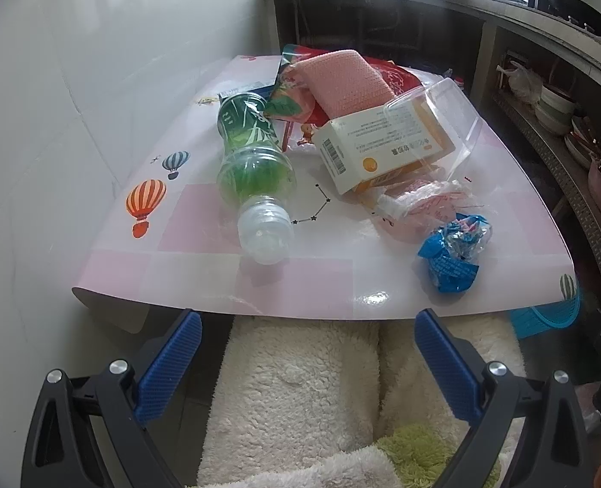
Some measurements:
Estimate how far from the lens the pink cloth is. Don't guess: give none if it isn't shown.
23.1 cm

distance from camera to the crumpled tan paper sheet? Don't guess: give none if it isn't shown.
none

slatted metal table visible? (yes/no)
No

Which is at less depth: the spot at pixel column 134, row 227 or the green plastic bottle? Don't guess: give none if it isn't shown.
The green plastic bottle

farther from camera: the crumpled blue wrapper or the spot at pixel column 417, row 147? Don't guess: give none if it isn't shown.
The spot at pixel column 417, row 147

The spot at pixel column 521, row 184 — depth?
23.8 cm

